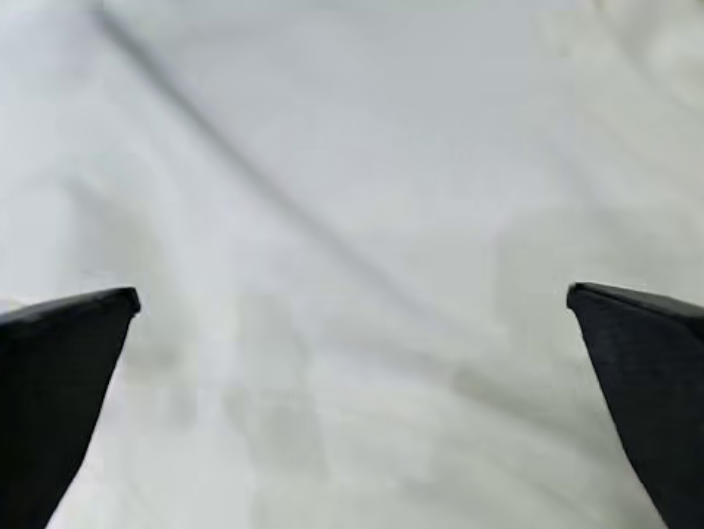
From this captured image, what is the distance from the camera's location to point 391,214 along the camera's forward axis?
0.582ft

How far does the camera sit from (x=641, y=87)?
168mm

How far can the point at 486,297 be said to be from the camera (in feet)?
0.514

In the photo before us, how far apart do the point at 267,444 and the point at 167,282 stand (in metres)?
0.077

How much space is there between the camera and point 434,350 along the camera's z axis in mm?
155

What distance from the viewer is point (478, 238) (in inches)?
6.47

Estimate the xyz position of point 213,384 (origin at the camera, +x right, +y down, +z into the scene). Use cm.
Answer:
(-5.1, 4.5, 16.7)

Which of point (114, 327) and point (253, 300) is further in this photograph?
point (253, 300)

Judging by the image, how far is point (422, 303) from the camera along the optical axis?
16.2cm

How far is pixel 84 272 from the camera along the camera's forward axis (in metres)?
0.195

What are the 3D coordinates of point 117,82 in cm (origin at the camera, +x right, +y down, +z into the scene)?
(-11.8, -9.2, 24.1)

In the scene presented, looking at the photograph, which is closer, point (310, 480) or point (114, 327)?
point (114, 327)

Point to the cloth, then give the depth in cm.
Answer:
(356, 212), 18.1 cm

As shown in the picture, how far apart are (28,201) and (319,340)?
0.156 metres

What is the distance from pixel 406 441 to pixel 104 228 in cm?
15.5

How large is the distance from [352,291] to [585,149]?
103mm

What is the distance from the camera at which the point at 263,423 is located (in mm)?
160

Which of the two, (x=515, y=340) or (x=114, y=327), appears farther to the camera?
(x=515, y=340)
